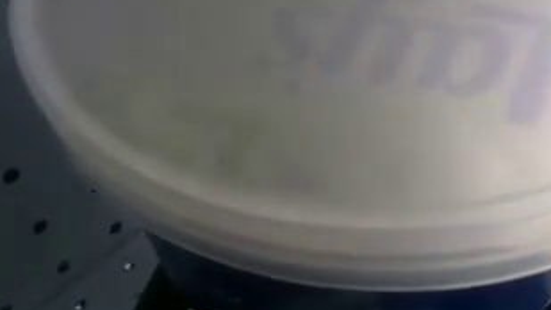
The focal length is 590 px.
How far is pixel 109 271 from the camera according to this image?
257 millimetres

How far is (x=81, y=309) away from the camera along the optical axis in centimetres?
25.6

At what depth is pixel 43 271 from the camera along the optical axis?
0.23 meters

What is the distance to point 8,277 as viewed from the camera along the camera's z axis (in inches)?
8.85

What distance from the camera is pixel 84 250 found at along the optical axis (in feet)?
0.80

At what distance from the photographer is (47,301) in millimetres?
242
